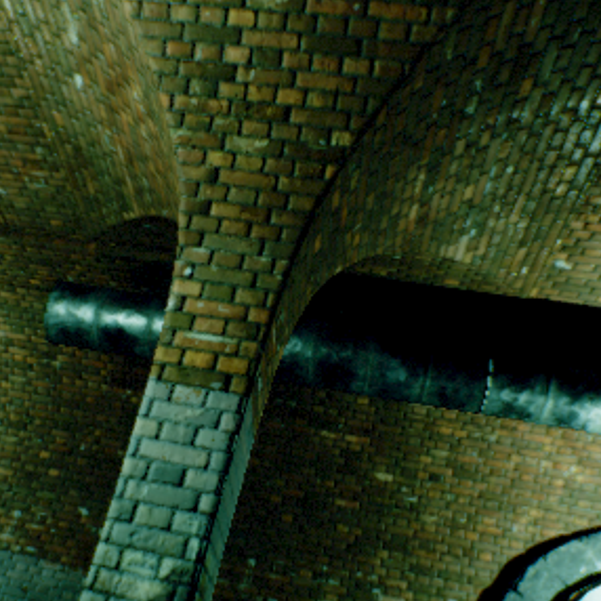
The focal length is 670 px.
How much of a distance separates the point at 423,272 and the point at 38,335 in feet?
14.9

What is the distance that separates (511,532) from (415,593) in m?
1.25

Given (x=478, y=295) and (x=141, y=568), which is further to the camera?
(x=478, y=295)

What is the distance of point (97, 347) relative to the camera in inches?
244

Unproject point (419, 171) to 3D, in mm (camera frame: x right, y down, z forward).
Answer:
(716, -774, 4265)

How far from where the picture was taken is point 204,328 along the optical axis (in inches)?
123

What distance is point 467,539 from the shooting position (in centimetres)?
732

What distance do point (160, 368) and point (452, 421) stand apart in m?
4.98

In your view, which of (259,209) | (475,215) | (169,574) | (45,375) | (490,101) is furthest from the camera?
(45,375)

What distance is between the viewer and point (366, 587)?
7.13 m

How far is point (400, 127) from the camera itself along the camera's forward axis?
3.79 metres

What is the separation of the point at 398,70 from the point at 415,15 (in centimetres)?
27

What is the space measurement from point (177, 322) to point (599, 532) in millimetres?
5903

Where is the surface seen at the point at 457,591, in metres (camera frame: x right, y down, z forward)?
(1.66, 3.15, 7.11)

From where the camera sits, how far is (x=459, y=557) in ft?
23.8

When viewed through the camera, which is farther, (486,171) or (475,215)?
(475,215)

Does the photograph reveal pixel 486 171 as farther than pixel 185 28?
Yes

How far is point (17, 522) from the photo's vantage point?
7.48m

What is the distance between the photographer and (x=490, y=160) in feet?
15.1

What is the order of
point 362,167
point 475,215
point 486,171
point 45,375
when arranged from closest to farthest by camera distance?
point 362,167
point 486,171
point 475,215
point 45,375

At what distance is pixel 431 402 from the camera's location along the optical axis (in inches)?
232

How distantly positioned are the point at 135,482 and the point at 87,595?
47 cm

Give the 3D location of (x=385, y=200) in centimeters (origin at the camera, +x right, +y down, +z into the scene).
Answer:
(51, -59, 422)
